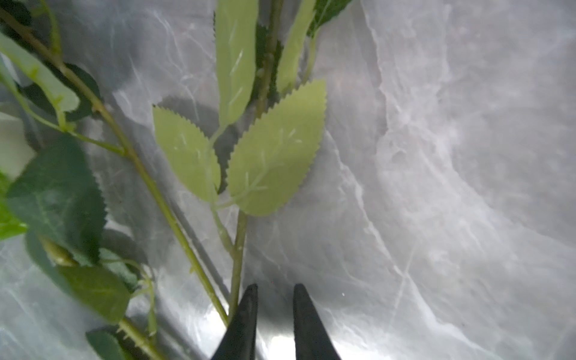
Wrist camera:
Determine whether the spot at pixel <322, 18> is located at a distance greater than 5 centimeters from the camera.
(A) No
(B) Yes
B

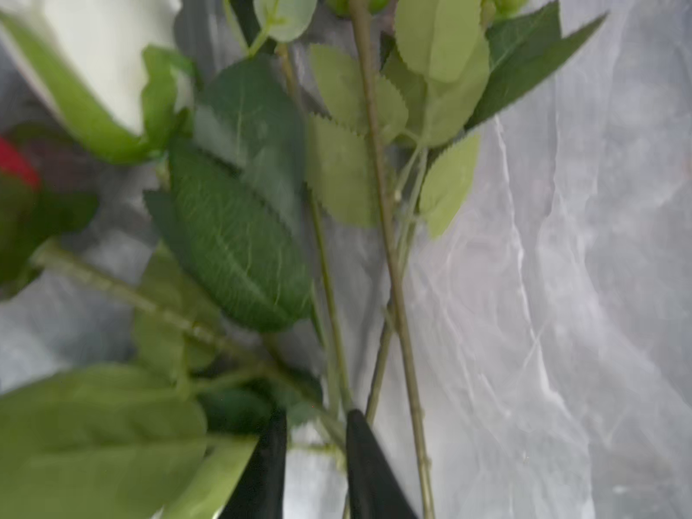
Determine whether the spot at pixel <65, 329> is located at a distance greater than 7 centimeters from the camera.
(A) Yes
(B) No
A

